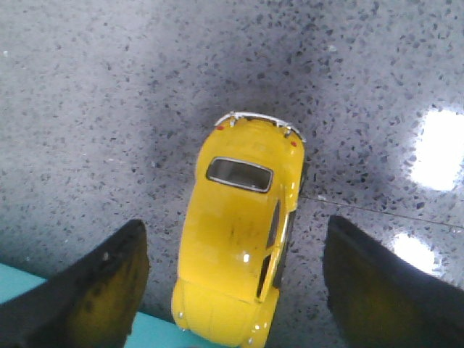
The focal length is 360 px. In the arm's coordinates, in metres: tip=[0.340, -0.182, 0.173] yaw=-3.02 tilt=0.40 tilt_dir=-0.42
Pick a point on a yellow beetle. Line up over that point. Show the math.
Yellow beetle: pixel (249, 175)
Spot straight below the gripper: (244, 245)
Offset right in the image ~ -0.001 m
Offset up in the image ~ 0.024 m
Image right, in the arm's axes = (cos(yaw), sin(yaw)) = (cos(-3.02), sin(-3.02)) = (-0.993, -0.121)
Image up, in the arm's axes = (-sin(yaw), cos(yaw)) = (0.121, -0.993)
Move = offset right * image right + offset up * image up = -0.001 * (-0.993, -0.121) + 0.024 * (0.121, -0.993) = (0.004, -0.024) m
Goal = tip + move = (0.340, -0.182) + (0.004, -0.024) = (0.344, -0.206) m
Distance to move = sqrt(0.004**2 + (-0.024)**2) = 0.024 m
Lined up already (within 0.02 m)? 0.024 >= 0.02, so no
